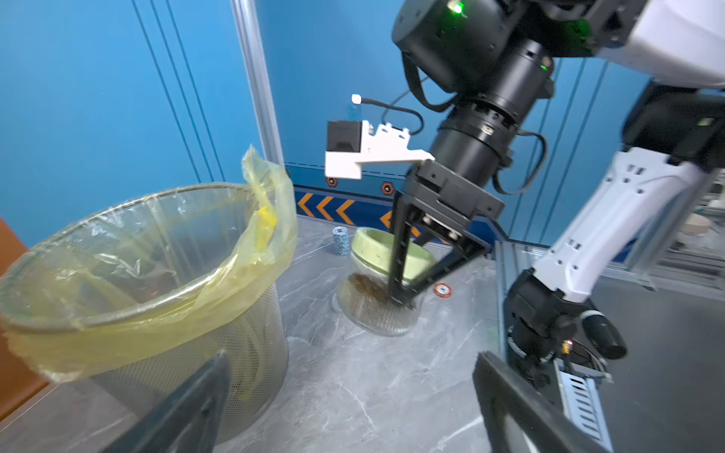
i need the depth for the short jar located at (372, 310)
In inches, please. Return JSON. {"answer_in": 8.6}
Compute the norm of the vector from the short jar located at (372, 310) to pixel (329, 436). In inches, please. Return JSON. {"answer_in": 10.6}
distance from camera to pixel (64, 358)? In inches, please. Return JSON. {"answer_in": 8.2}
Guess how far pixel (384, 144) is from the lens. In inches, please. Return JSON. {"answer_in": 8.5}
Does pixel (369, 364) appear closer to the camera than pixel (329, 436) in this picture? Return JSON. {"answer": false}
Would pixel (546, 67) be farther from the viewpoint than pixel (646, 292)? Return JSON. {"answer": false}
